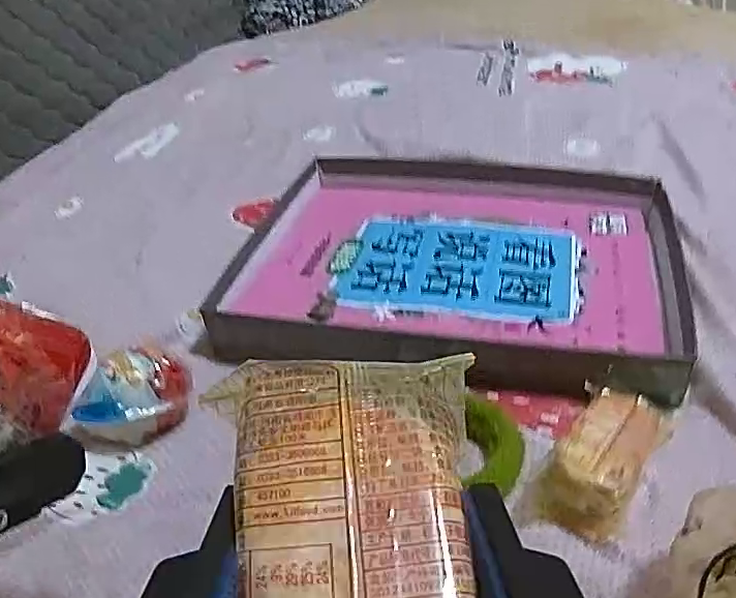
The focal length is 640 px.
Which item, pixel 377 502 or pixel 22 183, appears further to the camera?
pixel 22 183

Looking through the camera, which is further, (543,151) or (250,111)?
(250,111)

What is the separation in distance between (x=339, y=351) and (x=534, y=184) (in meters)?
0.25

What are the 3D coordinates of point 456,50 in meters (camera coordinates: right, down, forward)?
(0.136, -0.385, 0.923)

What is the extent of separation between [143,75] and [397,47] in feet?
1.48

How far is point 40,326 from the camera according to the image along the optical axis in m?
0.17

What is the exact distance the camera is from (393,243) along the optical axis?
19.42 inches

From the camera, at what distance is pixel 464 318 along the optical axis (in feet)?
1.35

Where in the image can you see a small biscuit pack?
(598,465)

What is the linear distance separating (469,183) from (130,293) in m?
0.30

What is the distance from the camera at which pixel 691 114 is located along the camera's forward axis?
65.7 centimetres

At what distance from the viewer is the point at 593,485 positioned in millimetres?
257

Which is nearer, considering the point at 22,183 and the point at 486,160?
the point at 486,160

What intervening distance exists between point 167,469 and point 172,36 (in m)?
1.01

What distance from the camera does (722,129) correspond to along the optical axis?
24.41 inches

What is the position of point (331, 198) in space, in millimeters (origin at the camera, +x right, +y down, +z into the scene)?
(-33, -90, 562)

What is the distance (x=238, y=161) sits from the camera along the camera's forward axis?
2.104ft

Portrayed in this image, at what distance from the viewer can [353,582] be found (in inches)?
3.54
